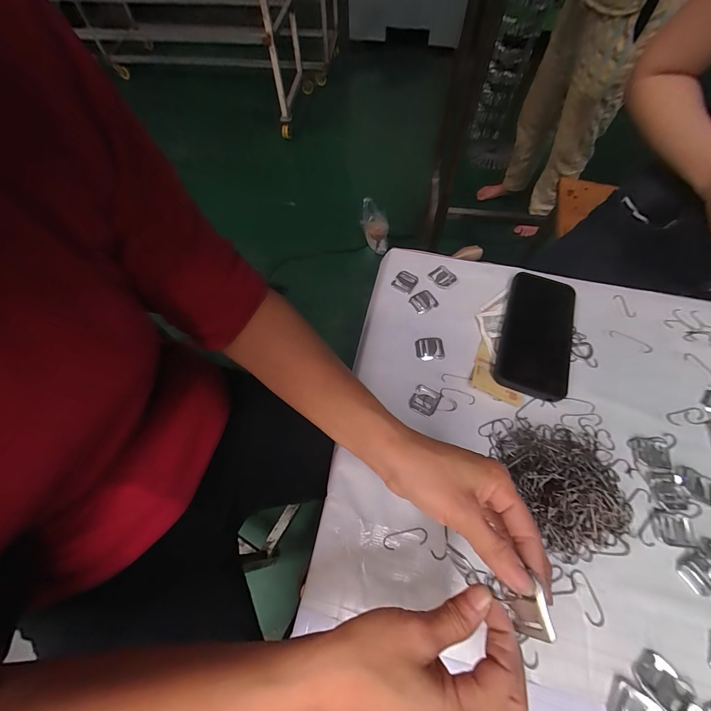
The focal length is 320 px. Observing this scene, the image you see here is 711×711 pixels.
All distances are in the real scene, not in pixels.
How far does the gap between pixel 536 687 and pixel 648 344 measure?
0.394 m

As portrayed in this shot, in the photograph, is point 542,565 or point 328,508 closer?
point 542,565

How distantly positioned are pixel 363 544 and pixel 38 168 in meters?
0.346

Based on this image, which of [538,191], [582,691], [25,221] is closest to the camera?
[25,221]

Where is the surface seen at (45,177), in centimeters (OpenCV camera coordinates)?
(-13.7, -7.9, 14.3)

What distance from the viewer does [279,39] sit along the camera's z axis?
1.770 m

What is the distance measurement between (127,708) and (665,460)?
49.2 cm

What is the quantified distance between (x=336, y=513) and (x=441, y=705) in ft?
0.583

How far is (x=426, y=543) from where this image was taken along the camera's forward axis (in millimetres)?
313

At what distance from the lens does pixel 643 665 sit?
270mm

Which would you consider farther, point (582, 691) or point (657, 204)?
point (657, 204)

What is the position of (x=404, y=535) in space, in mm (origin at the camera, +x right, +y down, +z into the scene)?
(48, 175, 315)

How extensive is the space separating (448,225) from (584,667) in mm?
1263

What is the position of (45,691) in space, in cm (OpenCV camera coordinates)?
(-17.3, 18.7, 18.0)

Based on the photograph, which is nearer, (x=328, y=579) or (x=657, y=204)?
(x=328, y=579)

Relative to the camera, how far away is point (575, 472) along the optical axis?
30.3 centimetres

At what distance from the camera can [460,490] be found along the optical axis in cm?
20.5

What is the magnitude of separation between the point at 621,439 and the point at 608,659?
0.655 feet

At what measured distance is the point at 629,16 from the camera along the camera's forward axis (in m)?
1.060

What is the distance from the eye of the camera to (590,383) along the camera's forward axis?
38.8 centimetres

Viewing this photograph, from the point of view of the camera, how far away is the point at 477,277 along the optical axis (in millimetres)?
455

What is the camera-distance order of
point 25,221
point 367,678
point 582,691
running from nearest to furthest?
point 25,221, point 367,678, point 582,691

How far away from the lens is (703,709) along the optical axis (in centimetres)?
25.7
